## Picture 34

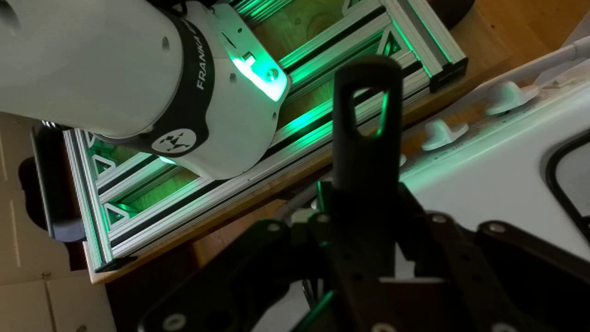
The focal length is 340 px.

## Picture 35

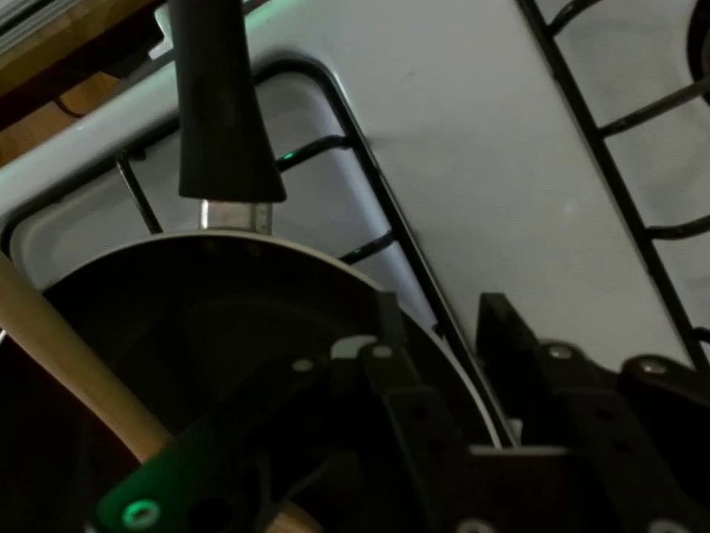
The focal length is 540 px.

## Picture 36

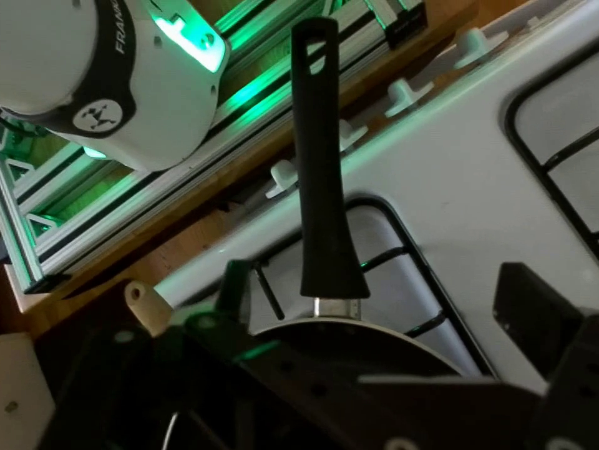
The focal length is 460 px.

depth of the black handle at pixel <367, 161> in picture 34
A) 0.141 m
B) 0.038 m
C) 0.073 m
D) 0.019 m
A

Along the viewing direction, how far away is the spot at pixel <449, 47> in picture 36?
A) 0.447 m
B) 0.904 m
A

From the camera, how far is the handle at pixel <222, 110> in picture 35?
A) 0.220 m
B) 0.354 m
A

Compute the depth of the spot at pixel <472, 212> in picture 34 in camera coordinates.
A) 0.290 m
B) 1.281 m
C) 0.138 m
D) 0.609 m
A

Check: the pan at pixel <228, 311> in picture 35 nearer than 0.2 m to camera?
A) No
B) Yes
A

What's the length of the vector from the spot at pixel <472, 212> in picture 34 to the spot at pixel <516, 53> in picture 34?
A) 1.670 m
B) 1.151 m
B

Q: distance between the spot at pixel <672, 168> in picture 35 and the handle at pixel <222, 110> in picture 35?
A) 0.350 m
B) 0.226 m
B

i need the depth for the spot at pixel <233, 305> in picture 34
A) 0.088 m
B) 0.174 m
A

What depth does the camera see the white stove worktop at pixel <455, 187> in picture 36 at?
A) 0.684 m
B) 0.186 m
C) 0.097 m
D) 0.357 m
D

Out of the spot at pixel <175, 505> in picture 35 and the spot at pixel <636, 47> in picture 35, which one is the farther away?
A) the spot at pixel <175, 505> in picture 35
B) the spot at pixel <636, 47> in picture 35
B

